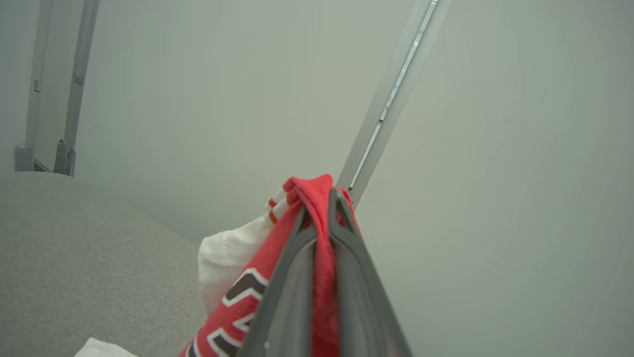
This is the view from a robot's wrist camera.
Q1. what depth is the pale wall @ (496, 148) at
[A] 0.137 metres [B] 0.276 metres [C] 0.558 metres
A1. [C] 0.558 metres

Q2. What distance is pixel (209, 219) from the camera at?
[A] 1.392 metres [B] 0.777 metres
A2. [B] 0.777 metres

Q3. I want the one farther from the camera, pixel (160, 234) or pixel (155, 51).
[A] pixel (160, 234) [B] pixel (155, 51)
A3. [B] pixel (155, 51)

